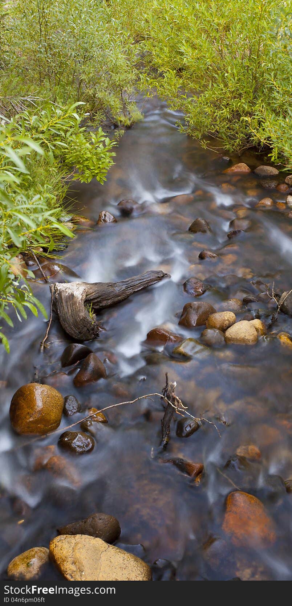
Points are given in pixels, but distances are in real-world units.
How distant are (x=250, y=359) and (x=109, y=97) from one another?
538cm

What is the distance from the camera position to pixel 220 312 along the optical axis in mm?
4562

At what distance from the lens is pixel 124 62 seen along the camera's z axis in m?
7.08

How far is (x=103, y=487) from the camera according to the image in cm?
328

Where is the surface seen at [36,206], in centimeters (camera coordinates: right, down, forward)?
(-66, -58, 249)

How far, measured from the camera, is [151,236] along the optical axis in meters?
6.09

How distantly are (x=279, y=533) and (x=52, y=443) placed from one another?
1877 millimetres

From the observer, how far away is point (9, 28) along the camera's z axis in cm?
636

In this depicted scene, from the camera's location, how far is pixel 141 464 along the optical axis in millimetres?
3404

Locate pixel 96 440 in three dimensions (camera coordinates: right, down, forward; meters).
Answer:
(-0.42, 1.19, 3.56)

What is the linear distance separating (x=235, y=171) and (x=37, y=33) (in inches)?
152

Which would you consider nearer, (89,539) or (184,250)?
(89,539)

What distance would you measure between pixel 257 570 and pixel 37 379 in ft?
7.92

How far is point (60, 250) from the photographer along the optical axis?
18.2 feet

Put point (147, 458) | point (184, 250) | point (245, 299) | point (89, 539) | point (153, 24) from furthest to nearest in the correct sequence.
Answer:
point (153, 24), point (184, 250), point (245, 299), point (147, 458), point (89, 539)

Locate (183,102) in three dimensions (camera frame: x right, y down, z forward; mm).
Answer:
(676, -3569, 7367)

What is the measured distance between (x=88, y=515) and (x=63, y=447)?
58 centimetres

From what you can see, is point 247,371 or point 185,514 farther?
point 247,371

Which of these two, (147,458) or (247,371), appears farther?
(247,371)

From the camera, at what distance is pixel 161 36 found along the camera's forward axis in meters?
7.12

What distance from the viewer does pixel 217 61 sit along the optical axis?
21.9 feet

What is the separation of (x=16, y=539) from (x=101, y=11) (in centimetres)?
752

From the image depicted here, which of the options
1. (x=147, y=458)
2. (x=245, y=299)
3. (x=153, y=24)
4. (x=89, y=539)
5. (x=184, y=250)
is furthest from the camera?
(x=153, y=24)
